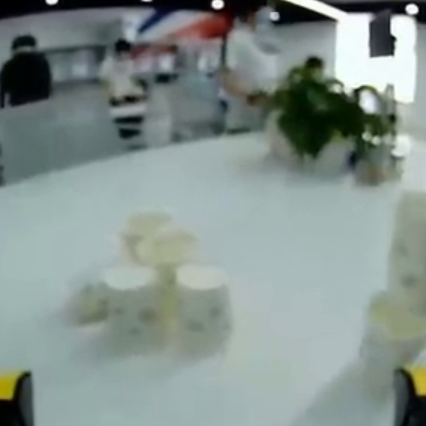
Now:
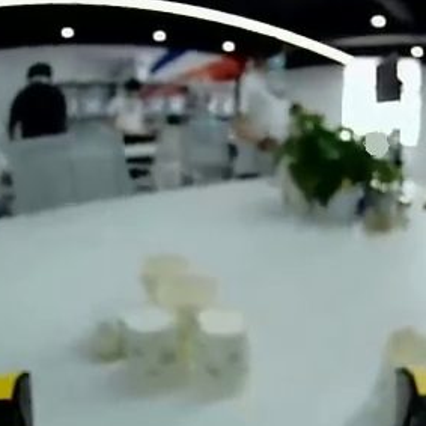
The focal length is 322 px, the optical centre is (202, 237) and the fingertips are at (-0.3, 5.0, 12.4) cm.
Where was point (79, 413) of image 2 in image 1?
[67, 380]
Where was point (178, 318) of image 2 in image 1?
[158, 275]
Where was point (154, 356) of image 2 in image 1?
[135, 314]
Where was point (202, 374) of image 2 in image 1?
[183, 330]
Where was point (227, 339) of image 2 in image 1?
[208, 294]
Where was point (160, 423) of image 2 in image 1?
[144, 384]
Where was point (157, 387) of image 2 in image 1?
[139, 346]
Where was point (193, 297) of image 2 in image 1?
[174, 254]
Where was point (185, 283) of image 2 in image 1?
[167, 240]
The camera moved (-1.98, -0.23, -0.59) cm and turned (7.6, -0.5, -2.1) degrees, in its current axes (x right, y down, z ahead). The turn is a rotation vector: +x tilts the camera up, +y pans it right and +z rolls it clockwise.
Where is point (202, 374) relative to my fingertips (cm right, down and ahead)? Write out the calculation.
Same point in image 1: (183, 330)
Lens distortion: large, but it mostly cancels out here
With the camera's turn undone = (183, 330) rotated by (-7.6, 0.5, 2.1) degrees = (181, 378)
Parallax in x = 181 - 202 = -21 px
Pixels from centre = 181 - 202 = -21 px
Depth = (focal length × move right - pixels from centre × move ahead) / parallax = (322 × (-1.98) - (-21) × (-0.59)) / (-21) = (-637.56 - 12.39) / (-21) = -649.95 / (-21) = 31.0 cm
Right of the camera ≈ 0.0 cm
Down from the camera ≈ 14.0 cm
Offset = (right, down, depth) - fingertips = (0.0, 14.0, 31.0) - (-0.3, 5.0, 12.4) = (0.3, 9.0, 18.6) cm
Between the fingers? no
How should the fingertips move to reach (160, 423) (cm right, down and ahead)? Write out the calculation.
Same point in image 1: (144, 384)
Lens distortion: large, but it mostly cancels out here
With the camera's turn undone = (144, 384) rotated by (-7.6, 0.5, 2.1) degrees = (136, 437)
Parallax in x = 136 - 160 = -24 px
Pixels from centre = 136 - 202 = -66 px
Depth = (focal length × move right - pixels from centre × move ahead) / parallax = (322 × (-1.98) - (-66) × (-0.59)) / (-24) = (-637.56 - 38.94) / (-24) = -676.5 / (-24) = 28.2 cm
Right of the camera ≈ -4.3 cm
Down from the camera ≈ 18.7 cm
Offset = (right, down, depth) - fingertips = (-4.3, 18.7, 28.2) - (-0.3, 5.0, 12.4) = (-4.0, 13.7, 15.8) cm
Between the fingers? no
